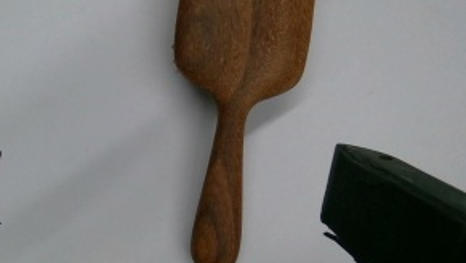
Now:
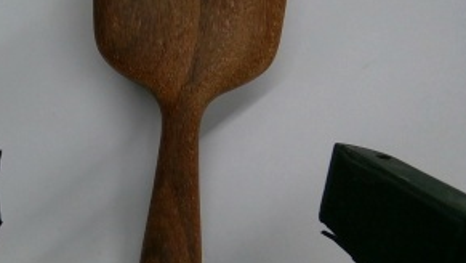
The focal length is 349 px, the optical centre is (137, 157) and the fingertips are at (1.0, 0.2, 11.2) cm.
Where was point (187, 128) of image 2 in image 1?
[236, 122]
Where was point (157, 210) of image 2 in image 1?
[211, 181]
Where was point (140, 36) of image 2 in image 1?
[207, 55]
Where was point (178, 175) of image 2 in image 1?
[228, 155]
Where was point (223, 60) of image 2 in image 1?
[265, 75]
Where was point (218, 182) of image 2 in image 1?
[255, 171]
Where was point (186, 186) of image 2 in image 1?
[233, 164]
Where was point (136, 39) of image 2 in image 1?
[205, 57]
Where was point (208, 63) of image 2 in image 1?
[255, 76]
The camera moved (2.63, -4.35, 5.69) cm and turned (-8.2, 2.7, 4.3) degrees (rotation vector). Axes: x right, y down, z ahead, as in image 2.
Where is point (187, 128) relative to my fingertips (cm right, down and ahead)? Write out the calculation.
Match in image 1: (236, 122)
Lens distortion: small
Corrected for the turn = (236, 122) rotated by (8.2, -2.7, -4.3) degrees = (216, 64)
Disparity in y = 64 − 128 = -64 px
Pixels from centre = 64 − 157 = -93 px
Depth = (focal length × move down − pixels from centre × move ahead) ÷ disparity = (349 × (-4.35) − (-93) × 5.69) ÷ (-64) = (-1518.15 − (-529.17)) ÷ (-64) = -988.98 ÷ (-64) = 15.5 cm
Right of the camera = (x − centre x) × depth ÷ focal length = (187 − 137) × 15.5 ÷ 349 = 2.2 cm
Down from the camera = (y − centre y) × depth ÷ focal length = (128 − 157) × 15.5 ÷ 349 = -1.3 cm
From the fingertips = (right, down, depth) − fingertips = (2.2, -1.3, 15.5) − (1.0, 0.2, 11.2) = (1.2, -1.5, 4.3) cm
If I closed now, would that point be between the fingertips? no
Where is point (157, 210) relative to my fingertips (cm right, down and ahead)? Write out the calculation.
Match in image 1: (211, 181)
Lens distortion: small
Corrected for the turn = (211, 181) rotated by (8.2, -2.7, -4.3) degrees = (194, 126)
Disparity in y = 126 − 210 = -84 px
Pixels from centre = 126 − 157 = -31 px
Depth = (focal length × move down − pixels from centre × move ahead) ÷ disparity = (349 × (-4.35) − (-31) × 5.69) ÷ (-84) = (-1518.15 − (-176.39)) ÷ (-84) = -1341.76 ÷ (-84) = 16.0 cm
Right of the camera = (x − centre x) × depth ÷ focal length = (157 − 137) × 16.0 ÷ 349 = 0.9 cm
Down from the camera = (y − centre y) × depth ÷ focal length = (210 − 157) × 16.0 ÷ 349 = 2.4 cm
From the fingertips = (right, down, depth) − fingertips = (0.9, 2.4, 16.0) − (1.0, 0.2, 11.2) = (-0.1, 2.2, 4.8) cm
If I closed now, would that point be between the fingertips? no
